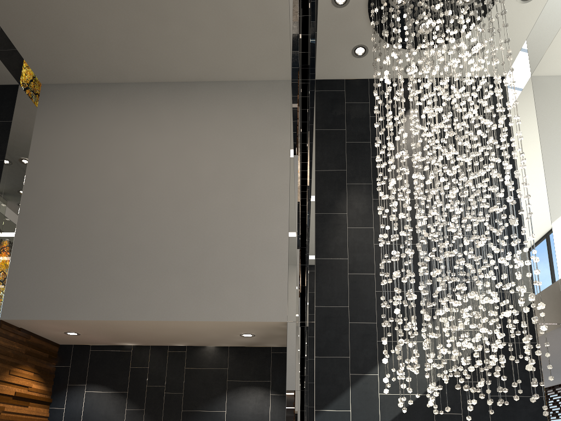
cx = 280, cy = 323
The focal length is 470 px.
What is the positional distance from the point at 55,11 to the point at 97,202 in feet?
6.51

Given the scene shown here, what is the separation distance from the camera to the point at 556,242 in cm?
521

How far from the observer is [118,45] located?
5458 mm

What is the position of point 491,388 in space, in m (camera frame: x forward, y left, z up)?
(4.84, -2.16, -0.66)

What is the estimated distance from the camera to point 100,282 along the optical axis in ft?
17.5

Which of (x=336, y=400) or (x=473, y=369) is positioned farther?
(x=336, y=400)

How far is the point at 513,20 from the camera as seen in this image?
5035 millimetres

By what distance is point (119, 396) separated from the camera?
6.30 meters

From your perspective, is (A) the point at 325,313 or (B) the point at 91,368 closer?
(A) the point at 325,313

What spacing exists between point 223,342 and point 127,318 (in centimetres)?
141

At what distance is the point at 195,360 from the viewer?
6.37 meters

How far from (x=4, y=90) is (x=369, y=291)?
5.32m

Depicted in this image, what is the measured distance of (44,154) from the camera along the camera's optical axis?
580 cm

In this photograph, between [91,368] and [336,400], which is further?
[91,368]

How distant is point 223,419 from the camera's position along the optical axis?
20.2ft

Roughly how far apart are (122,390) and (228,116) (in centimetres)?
377

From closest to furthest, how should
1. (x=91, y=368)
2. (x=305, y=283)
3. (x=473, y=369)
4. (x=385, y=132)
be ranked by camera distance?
(x=473, y=369) < (x=305, y=283) < (x=385, y=132) < (x=91, y=368)

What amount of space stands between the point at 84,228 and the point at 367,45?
388 centimetres

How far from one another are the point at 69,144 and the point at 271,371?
380 centimetres

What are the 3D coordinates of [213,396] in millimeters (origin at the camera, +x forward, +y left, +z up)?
(6238, 879, -950)

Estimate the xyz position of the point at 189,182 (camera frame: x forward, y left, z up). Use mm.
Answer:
(5608, 1076, 1682)

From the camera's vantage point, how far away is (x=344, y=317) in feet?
16.7

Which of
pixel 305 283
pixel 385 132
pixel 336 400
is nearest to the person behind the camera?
pixel 336 400
